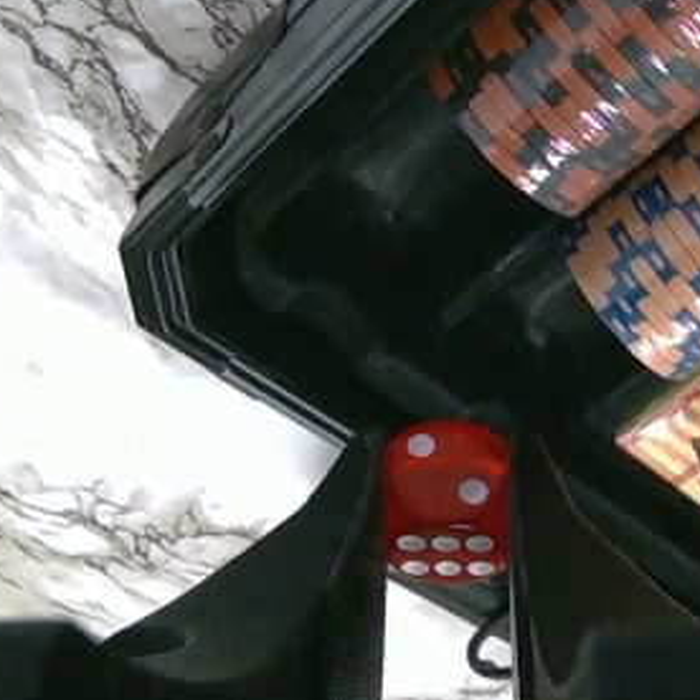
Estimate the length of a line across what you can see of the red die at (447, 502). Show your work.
Real size ≈ 2.3 cm
Opposite edges: (447, 422), (447, 582)
Apparent size = 582 - 422 = 160 px
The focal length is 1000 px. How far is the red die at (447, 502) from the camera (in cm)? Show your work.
Distance from the camera = focal length · real size / apparent size = 1000 · 2.3 / 160 = 14.4 cm
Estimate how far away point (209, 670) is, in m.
0.066
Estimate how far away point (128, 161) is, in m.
0.202
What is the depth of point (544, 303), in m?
0.224
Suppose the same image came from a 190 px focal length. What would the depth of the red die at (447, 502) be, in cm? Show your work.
Distance from the camera = focal length · real size / apparent size = 190 · 2.3 / 160 = 2.7 cm
